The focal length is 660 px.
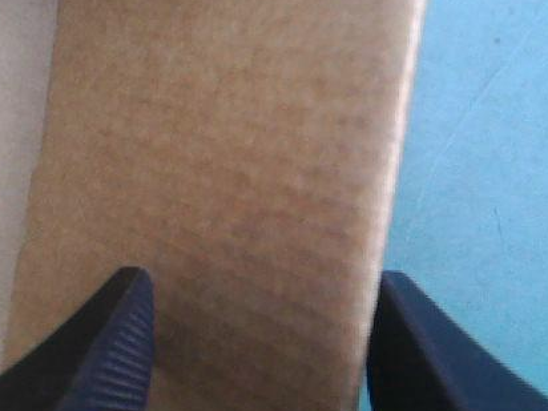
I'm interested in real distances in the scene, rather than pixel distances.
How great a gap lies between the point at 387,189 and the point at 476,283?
0.406ft

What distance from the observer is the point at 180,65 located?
0.416 ft

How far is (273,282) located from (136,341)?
0.024m

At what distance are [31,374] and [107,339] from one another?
0.039 feet

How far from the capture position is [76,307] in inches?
6.03

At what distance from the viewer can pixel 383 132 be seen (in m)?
0.096

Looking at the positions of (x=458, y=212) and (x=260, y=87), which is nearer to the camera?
(x=260, y=87)

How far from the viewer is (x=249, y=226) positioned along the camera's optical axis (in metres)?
0.115

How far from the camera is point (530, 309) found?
0.212m

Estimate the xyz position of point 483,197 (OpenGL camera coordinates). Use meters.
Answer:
(0.064, 0.003, -0.205)

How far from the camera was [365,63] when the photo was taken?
9.8cm

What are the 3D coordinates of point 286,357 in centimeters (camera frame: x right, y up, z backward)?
(0.2, -2.5, -11.0)

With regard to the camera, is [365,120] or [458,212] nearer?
[365,120]

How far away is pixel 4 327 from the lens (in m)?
0.203

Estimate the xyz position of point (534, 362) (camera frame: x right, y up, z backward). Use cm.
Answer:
(8.1, -4.8, -21.5)

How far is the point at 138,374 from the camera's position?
0.111m

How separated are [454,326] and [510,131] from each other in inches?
4.68

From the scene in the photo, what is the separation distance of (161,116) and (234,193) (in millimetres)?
26

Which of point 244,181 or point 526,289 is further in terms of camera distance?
point 526,289

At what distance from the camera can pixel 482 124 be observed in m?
0.201

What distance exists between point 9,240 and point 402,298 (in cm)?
13.5
